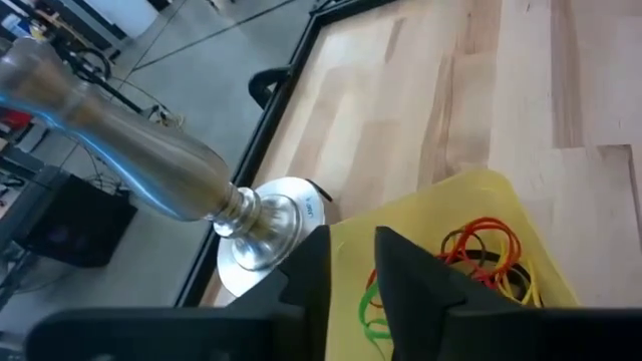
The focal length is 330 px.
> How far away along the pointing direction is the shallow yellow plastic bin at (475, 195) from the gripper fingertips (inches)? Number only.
3.6
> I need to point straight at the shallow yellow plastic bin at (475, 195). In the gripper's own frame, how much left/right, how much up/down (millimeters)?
right 84 / down 20
